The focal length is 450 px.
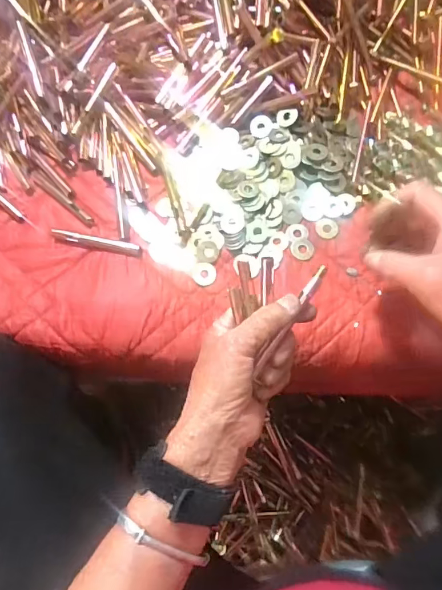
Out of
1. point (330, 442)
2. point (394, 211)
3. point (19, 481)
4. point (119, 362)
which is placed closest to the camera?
point (394, 211)

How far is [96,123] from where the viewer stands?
1.572 ft

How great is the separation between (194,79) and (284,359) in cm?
32.9

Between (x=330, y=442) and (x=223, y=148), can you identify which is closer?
(x=223, y=148)

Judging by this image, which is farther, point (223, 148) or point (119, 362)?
point (223, 148)

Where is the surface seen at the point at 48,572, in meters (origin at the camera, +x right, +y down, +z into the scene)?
(-0.143, 0.229, 0.374)

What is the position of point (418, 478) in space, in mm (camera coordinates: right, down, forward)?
(310, 288, 710)

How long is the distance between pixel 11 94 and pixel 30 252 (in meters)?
0.178

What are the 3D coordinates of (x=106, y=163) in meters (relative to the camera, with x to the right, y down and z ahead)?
(-0.118, -0.136, 0.467)

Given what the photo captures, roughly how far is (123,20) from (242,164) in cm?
22.8

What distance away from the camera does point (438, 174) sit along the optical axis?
450mm

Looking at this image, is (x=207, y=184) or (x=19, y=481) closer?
(x=19, y=481)

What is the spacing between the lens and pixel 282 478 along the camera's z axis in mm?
625

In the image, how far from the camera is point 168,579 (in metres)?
0.290

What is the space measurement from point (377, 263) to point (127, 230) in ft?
0.790

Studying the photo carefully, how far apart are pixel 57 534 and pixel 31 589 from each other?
0.042m

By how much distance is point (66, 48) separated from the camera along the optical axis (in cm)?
49.7

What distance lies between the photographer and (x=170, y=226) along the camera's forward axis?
0.447 meters

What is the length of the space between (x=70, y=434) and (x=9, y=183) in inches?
10.42

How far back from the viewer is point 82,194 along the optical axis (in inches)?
18.54

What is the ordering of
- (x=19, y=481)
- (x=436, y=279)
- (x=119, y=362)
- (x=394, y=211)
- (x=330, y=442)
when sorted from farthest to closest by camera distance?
(x=330, y=442) → (x=119, y=362) → (x=19, y=481) → (x=394, y=211) → (x=436, y=279)

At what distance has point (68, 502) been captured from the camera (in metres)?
0.401

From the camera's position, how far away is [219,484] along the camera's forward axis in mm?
310
